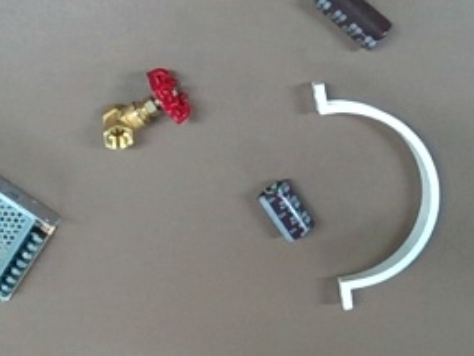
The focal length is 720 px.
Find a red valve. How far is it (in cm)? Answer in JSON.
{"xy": [172, 102], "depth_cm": 58.6}
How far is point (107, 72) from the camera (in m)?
0.624
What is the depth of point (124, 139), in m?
0.604
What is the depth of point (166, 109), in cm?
58.7
